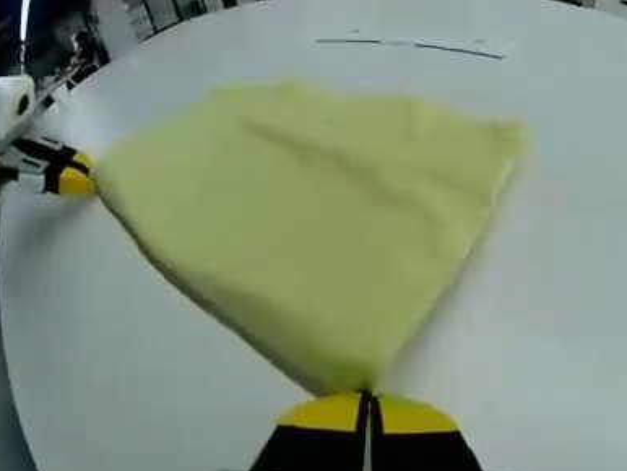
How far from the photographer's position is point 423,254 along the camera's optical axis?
0.15 meters

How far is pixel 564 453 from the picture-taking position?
0.278ft

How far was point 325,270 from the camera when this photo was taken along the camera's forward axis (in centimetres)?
16.1

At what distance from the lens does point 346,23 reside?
0.54 metres

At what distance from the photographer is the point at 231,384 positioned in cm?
14.5

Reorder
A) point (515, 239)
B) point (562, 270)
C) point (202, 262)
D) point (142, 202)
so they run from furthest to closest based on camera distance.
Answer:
point (142, 202) > point (202, 262) > point (515, 239) > point (562, 270)

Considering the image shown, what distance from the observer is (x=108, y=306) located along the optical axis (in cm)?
20.1

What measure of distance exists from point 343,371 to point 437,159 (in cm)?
13.6

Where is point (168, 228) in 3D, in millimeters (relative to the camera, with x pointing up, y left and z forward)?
(5, 106, 233)

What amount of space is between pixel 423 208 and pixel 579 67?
0.34 meters

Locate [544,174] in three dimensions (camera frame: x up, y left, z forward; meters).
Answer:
(0.040, -0.148, 0.183)

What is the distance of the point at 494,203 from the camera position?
177 mm

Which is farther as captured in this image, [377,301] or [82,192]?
[82,192]

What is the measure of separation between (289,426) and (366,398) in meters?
0.03

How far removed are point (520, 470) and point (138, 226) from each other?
281 mm

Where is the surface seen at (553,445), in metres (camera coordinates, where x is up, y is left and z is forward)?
(-0.082, -0.088, 0.089)

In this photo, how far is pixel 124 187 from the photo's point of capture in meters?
0.30

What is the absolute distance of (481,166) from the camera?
7.65 inches

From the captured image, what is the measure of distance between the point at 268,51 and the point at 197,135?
28.3cm

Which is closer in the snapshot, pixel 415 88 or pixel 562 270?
pixel 562 270

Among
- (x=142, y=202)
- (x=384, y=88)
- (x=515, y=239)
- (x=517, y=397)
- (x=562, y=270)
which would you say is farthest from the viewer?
(x=384, y=88)

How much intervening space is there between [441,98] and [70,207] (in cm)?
40.7

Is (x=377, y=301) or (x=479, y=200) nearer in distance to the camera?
(x=377, y=301)
